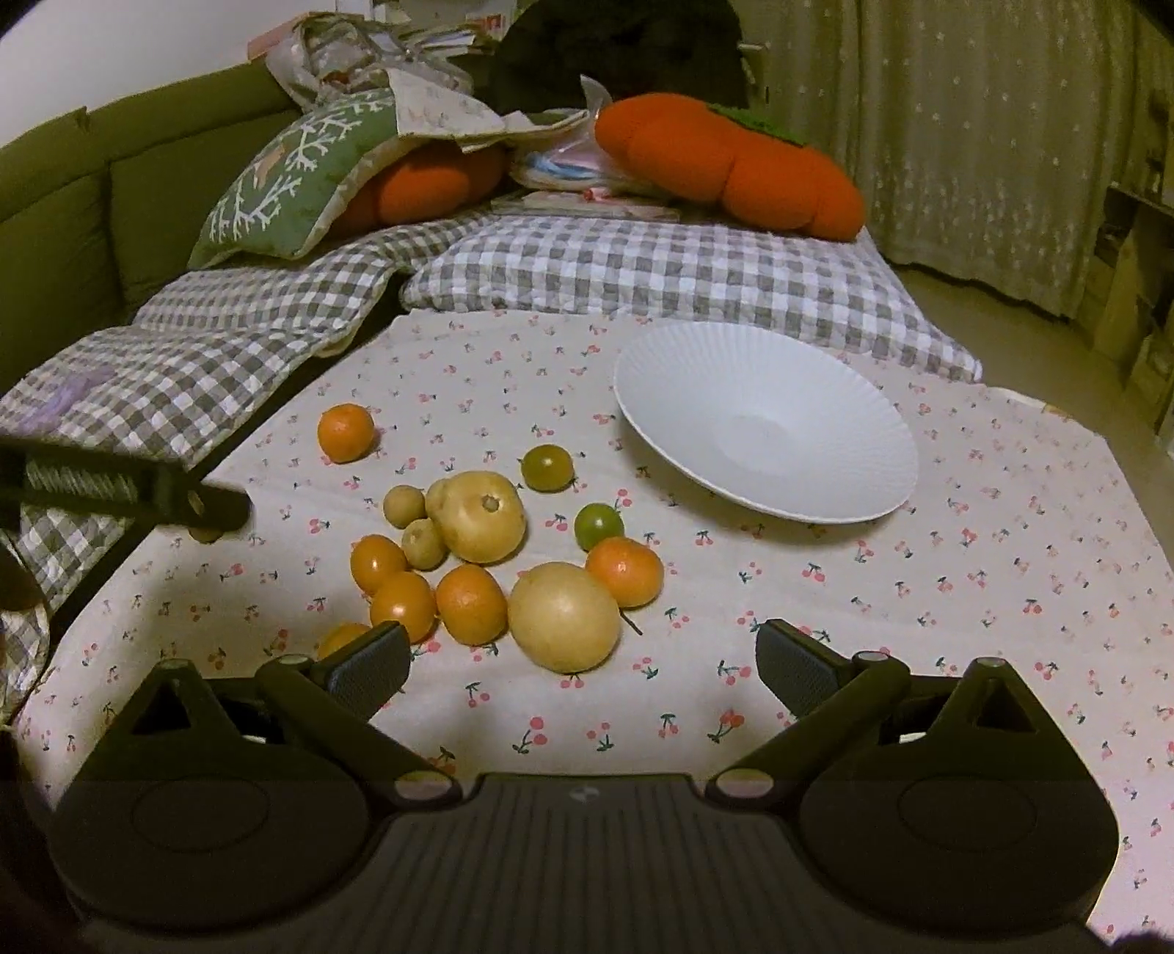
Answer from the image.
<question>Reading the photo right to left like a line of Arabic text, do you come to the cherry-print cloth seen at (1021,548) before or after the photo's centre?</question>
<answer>before</answer>
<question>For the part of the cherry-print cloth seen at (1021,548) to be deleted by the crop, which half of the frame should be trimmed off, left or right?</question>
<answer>right</answer>
